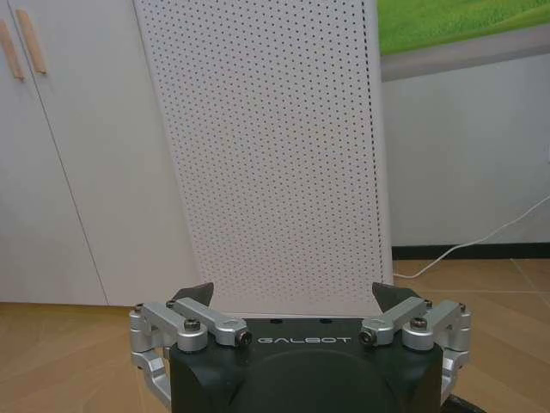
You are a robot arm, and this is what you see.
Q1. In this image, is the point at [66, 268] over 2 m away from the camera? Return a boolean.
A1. false

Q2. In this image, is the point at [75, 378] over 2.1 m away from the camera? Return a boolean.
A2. false

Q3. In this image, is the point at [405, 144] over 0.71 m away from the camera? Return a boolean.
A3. true

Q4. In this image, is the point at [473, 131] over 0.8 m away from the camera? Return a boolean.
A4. true

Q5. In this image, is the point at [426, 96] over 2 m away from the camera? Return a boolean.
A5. false

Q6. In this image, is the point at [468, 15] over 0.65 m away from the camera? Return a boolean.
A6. true

